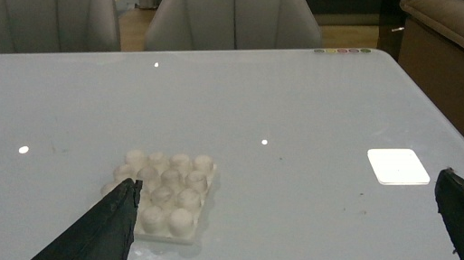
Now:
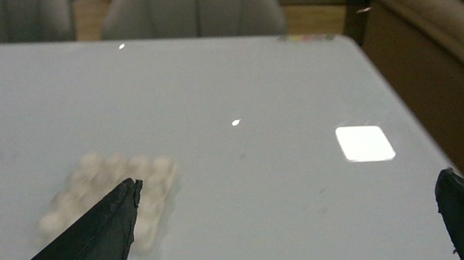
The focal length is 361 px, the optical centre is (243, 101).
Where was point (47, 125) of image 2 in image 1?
[95, 125]
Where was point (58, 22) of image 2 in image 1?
[105, 33]
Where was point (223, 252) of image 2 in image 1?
[263, 247]
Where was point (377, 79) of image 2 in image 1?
[415, 91]
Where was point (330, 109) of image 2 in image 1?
[368, 118]
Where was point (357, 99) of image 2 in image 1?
[395, 109]
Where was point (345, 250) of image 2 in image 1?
[386, 252]
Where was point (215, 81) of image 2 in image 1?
[253, 89]
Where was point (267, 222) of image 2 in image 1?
[306, 221]
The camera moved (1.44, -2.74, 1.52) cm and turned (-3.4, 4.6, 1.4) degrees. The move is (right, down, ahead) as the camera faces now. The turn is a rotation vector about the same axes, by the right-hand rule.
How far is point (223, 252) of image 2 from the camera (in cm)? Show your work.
Same point in image 1: (263, 247)
Lens distortion: small
With the camera's turn undone = (263, 247) rotated by (3.4, -4.6, -1.4) degrees = (237, 222)
Shift in y = 222 - 252 = -30 px
Pixels from centre = 222 - 101 = 121 px
Depth = (focal length * move down - pixels from centre * move ahead) / shift = (361 * (-2.74) - 121 * 1.52) / (-30) = (-989.14 - 183.92) / (-30) = -1173.06 / (-30) = 39.1 cm
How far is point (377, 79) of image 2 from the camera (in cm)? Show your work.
Same point in image 1: (415, 91)
Lens distortion: small
With the camera's turn undone = (415, 91) rotated by (3.4, -4.6, -1.4) degrees = (381, 66)
Shift in y = 66 - 79 = -13 px
Pixels from centre = 66 - 101 = -35 px
Depth = (focal length * move down - pixels from centre * move ahead) / shift = (361 * (-2.74) - (-35) * 1.52) / (-13) = (-989.14 - (-53.2)) / (-13) = -935.94 / (-13) = 72.0 cm
